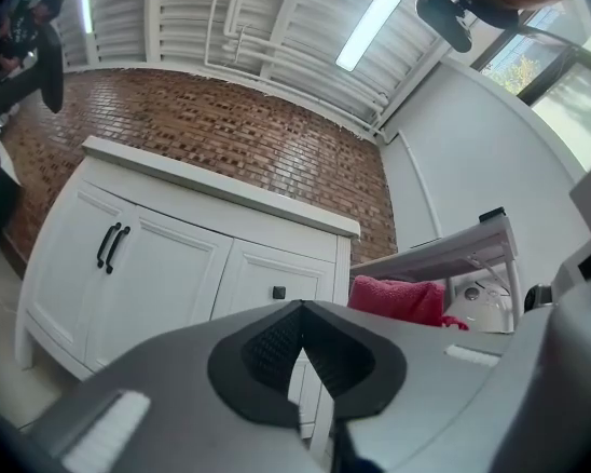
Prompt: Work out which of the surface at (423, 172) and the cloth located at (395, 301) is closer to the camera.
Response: the cloth located at (395, 301)

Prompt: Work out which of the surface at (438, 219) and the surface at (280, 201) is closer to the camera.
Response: the surface at (280, 201)

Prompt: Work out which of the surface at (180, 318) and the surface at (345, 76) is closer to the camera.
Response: the surface at (180, 318)

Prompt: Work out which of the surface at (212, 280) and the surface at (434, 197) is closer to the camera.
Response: the surface at (212, 280)

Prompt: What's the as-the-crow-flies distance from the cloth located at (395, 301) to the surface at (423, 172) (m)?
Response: 1.685 meters

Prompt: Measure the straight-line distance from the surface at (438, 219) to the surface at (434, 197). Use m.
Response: 0.212 meters

